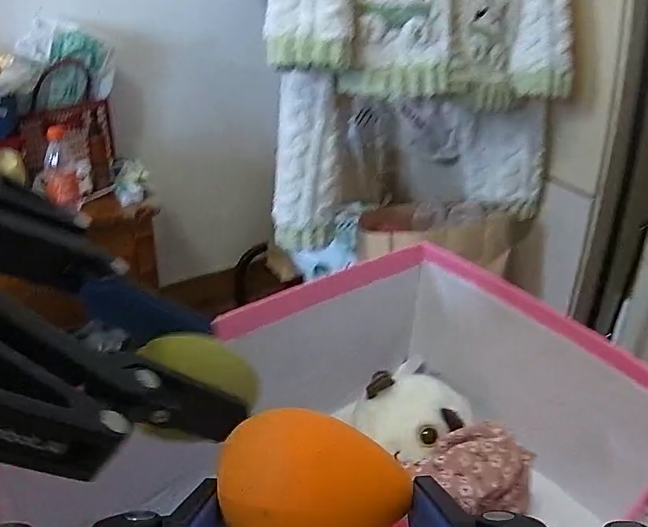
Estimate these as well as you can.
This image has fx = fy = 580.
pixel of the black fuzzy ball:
Not in this picture
the orange ball at pixel (314, 481) ↔ point (451, 198) distance:
1.365 meters
